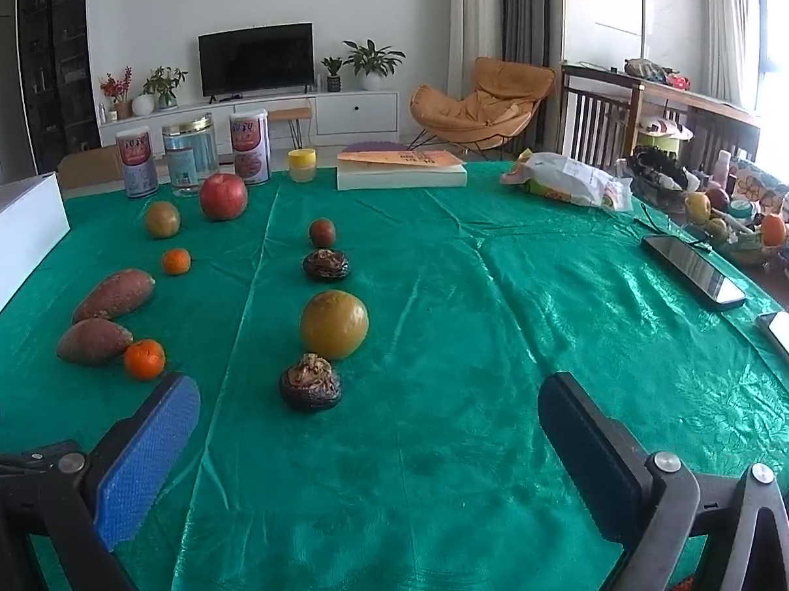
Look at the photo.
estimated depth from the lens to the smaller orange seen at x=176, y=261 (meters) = 0.394
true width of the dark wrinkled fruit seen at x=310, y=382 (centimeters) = 3.8
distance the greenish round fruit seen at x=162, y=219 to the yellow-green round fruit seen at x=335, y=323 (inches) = 12.5
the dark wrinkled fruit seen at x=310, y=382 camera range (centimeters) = 24.3
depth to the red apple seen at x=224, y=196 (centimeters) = 49.8
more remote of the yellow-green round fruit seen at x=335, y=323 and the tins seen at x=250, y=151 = tins
